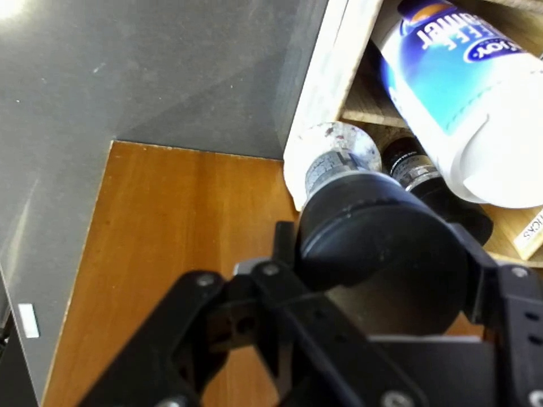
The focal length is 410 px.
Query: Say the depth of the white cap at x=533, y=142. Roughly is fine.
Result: 20 centimetres
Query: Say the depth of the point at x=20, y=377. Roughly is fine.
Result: 82 centimetres
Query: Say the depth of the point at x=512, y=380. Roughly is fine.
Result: 7 centimetres
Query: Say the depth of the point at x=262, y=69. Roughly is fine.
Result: 37 centimetres
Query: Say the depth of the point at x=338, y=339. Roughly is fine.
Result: 9 centimetres
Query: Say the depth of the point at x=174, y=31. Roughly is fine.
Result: 34 centimetres
